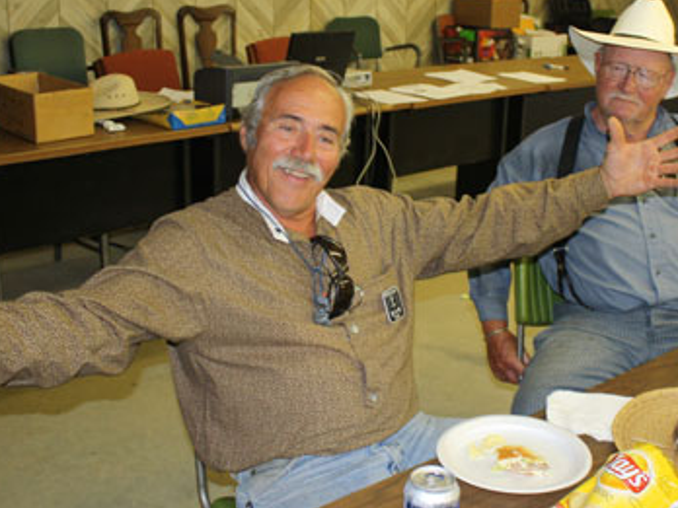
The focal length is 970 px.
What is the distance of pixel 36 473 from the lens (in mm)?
3010

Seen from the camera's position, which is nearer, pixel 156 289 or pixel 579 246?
pixel 156 289

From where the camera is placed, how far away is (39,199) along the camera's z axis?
12.4 ft

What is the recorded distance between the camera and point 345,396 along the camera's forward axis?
185 cm

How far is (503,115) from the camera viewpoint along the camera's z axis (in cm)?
540

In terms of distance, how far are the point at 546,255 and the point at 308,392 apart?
101 cm

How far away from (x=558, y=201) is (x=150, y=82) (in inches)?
146

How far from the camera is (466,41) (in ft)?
24.8

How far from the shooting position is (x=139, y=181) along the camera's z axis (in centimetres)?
408

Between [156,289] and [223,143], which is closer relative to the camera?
[156,289]

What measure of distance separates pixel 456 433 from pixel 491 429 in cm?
7

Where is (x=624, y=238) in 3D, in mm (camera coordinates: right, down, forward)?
(746, -40, 2493)

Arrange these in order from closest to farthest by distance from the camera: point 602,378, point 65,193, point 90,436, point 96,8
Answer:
point 602,378 < point 90,436 < point 65,193 < point 96,8

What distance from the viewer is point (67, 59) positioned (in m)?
5.91

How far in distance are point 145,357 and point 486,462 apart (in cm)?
245

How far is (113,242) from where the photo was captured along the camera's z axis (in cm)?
497

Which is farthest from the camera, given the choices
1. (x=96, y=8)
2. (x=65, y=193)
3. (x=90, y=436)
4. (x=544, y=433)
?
(x=96, y=8)

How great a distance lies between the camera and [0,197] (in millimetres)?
3672

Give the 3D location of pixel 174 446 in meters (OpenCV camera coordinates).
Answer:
(-0.53, 0.62, 3.19)

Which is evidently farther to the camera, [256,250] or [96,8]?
[96,8]

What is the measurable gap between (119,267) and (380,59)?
6269mm

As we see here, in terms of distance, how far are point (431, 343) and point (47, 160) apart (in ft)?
5.51

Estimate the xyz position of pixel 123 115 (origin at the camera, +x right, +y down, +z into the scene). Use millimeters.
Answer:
(-878, -566, 3988)
